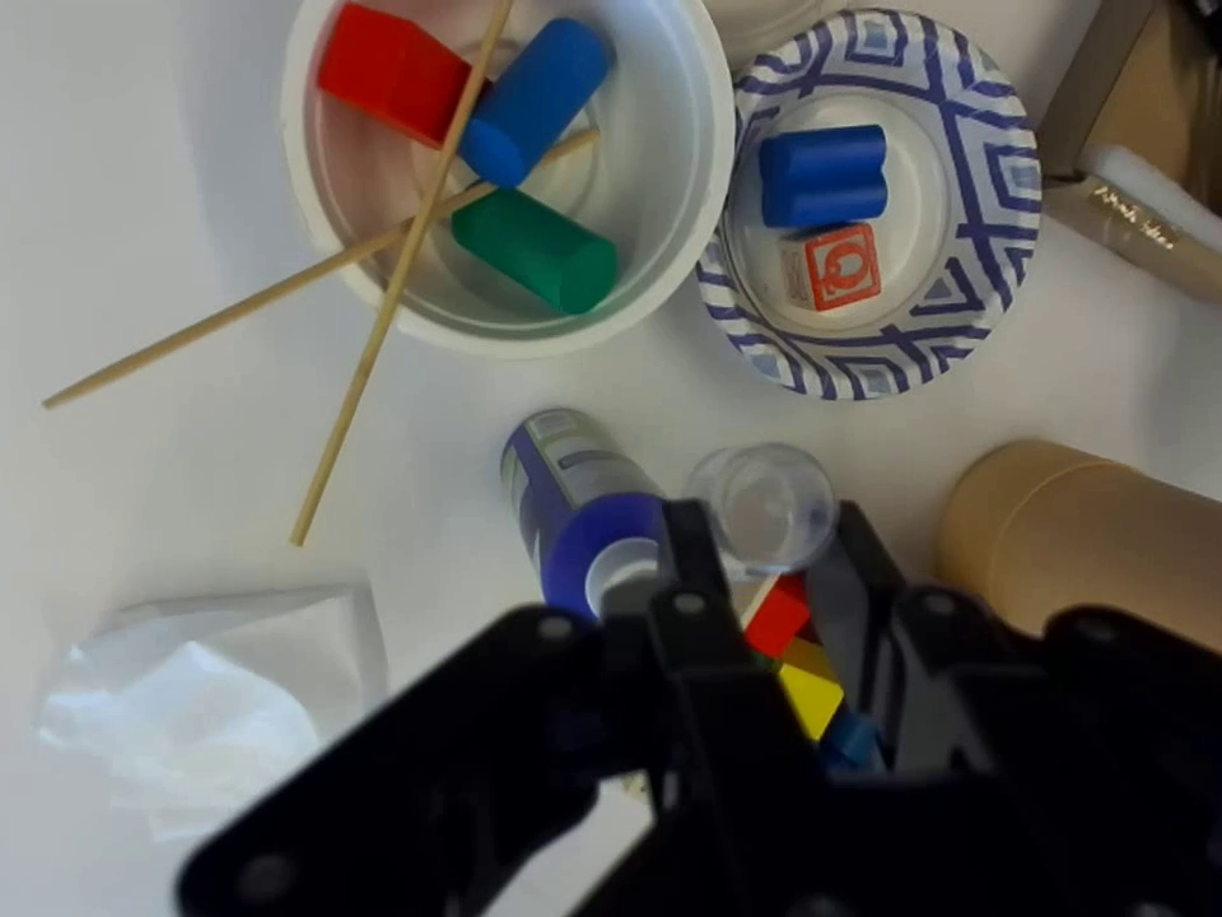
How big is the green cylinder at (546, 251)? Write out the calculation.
Real span ≈ 6.1 cm
Edge pixels: (475, 204), (609, 292)
Span in pixels = √((609 − 475)² + (292 − 204)²) = 160 px
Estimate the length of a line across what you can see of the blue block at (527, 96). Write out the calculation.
Real span ≈ 2.9 cm
Edge pixels: (501, 76), (565, 126)
Span in pixels = √((565 − 501)² + (126 − 76)²) = 81 px
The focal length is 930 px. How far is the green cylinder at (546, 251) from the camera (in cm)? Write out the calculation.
Distance = focal length × real span ÷ span in pixels = 930 × 6.1 ÷ 160 = 35.5 cm
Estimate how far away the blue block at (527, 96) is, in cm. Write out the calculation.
Distance = focal length × real span ÷ span in pixels = 930 × 2.9 ÷ 81 = 33.3 cm
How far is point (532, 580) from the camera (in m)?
0.429
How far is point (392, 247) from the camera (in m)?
0.341
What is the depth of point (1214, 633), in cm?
31.0
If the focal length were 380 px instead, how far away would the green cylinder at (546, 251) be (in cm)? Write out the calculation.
Distance = focal length × real span ÷ span in pixels = 380 × 6.1 ÷ 160 = 14.5 cm
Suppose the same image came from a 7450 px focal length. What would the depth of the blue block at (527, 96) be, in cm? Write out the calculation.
Distance = focal length × real span ÷ span in pixels = 7450 × 2.9 ÷ 81 = 266.7 cm
